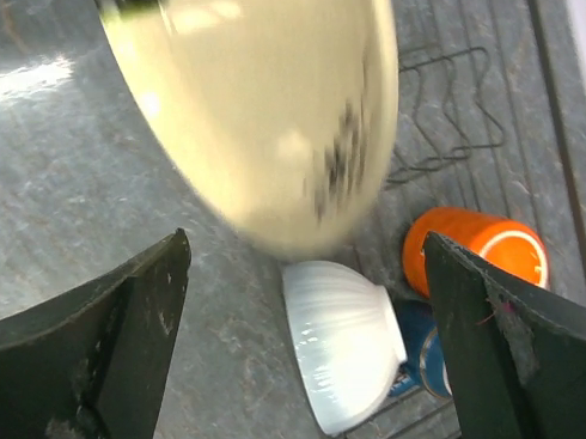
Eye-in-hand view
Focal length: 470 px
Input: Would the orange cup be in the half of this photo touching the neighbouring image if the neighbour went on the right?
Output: yes
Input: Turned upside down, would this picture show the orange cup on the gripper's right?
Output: no
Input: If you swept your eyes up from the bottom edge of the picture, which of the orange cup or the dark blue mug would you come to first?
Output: the dark blue mug
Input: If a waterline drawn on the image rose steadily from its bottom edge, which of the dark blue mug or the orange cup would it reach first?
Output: the dark blue mug
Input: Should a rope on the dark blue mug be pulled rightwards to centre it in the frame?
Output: no
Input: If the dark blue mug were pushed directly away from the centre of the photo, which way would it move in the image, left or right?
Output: right
